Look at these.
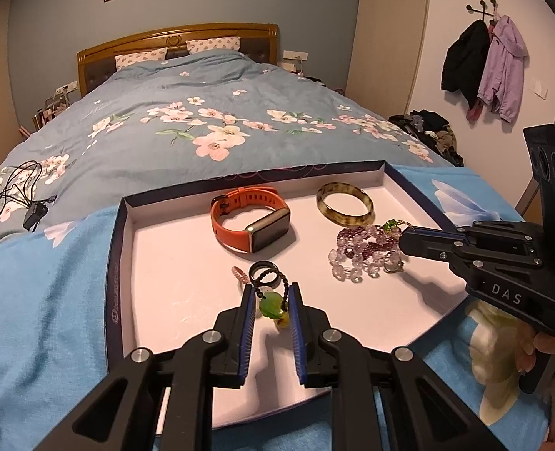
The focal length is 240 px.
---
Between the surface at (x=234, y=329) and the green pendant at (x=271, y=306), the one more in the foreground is the surface at (x=234, y=329).
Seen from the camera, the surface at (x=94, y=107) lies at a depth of 29.0 in.
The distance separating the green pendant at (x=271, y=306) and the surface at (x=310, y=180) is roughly 6.2 in.
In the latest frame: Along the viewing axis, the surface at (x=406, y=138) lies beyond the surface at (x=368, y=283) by 21.5 in.
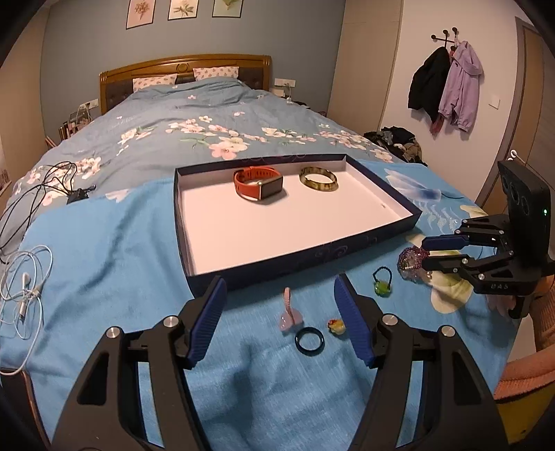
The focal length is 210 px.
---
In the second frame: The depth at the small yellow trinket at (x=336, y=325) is 5.8 in.
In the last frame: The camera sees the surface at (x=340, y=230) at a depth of 9.8 in.
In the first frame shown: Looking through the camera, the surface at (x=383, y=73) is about 66.2 in away.
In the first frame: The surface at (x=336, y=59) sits 77.8 in from the camera.
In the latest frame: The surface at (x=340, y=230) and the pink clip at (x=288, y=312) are 5.2 in apart.
